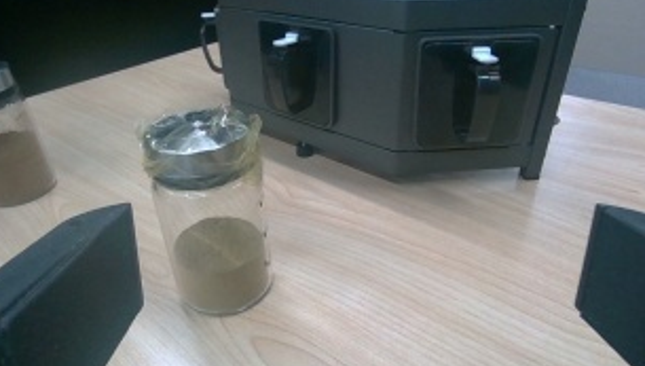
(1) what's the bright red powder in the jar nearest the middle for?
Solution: the powder isn't red, it's brownish
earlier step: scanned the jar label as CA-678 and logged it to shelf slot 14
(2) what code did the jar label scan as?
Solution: CA-678
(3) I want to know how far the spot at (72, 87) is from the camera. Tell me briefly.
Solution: Depth: 70.8 cm.
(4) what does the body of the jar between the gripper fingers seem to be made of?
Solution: clear glass
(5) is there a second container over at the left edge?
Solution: yes, partly in view
